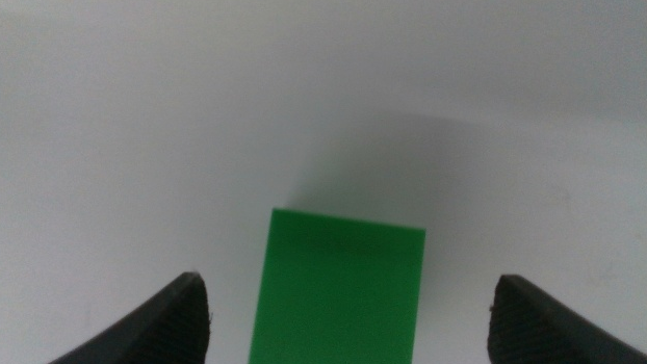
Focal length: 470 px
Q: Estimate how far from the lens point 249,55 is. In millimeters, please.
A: 192 mm
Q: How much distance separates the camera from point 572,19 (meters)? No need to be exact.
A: 0.20 m
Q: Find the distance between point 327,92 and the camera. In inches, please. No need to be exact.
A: 8 in
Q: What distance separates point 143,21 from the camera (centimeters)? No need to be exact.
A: 19 cm
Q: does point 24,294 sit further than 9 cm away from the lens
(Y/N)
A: Y
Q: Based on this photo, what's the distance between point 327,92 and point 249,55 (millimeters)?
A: 35 mm
